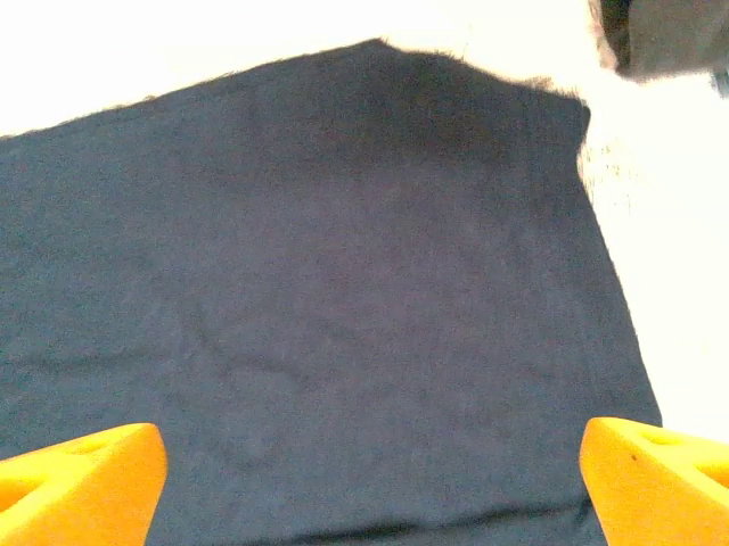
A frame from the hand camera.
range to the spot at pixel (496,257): 206mm
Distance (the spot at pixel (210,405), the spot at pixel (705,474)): 204mm
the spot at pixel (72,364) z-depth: 230mm
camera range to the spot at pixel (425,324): 209mm
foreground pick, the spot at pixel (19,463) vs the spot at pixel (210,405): the spot at pixel (19,463)
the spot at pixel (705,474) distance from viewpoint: 68mm
